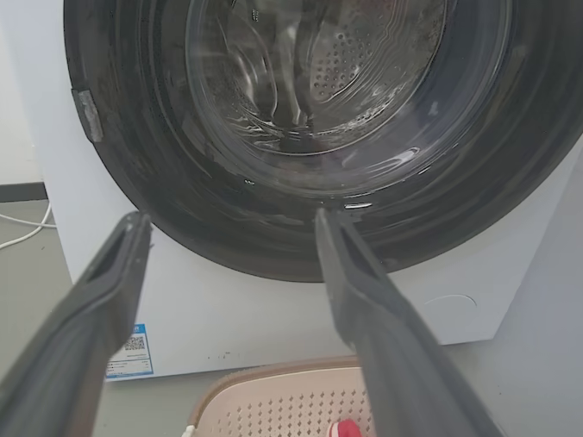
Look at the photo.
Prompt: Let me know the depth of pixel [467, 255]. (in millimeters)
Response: Roughly 603 millimeters from the viewpoint.

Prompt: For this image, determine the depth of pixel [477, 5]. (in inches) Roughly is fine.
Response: That's 16 inches.

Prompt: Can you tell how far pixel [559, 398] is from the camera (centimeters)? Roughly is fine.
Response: It's 67 centimeters away.

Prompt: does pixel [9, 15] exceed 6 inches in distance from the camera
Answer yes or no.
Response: Yes

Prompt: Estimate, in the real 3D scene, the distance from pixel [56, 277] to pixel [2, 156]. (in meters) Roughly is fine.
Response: Approximately 0.41 meters.

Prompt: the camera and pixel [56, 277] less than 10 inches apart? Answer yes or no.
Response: No

